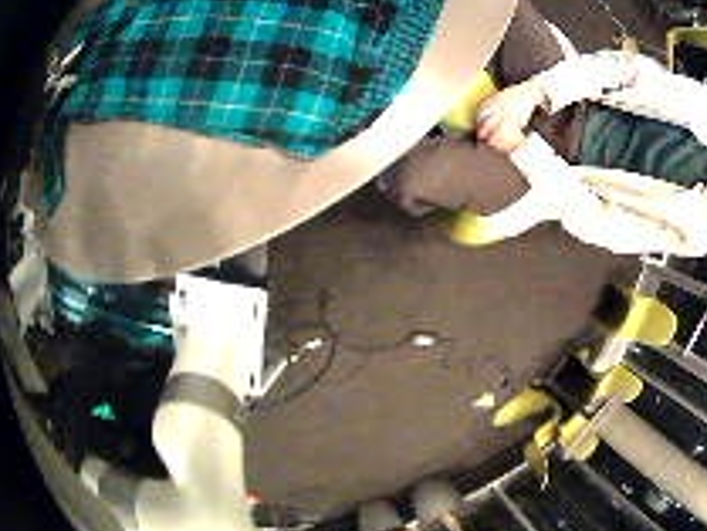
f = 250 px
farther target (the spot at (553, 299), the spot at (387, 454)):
The spot at (387, 454)
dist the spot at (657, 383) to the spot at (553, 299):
8 feet
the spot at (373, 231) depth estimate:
4 feet
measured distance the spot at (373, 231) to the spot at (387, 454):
6 feet
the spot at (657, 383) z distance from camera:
4 feet
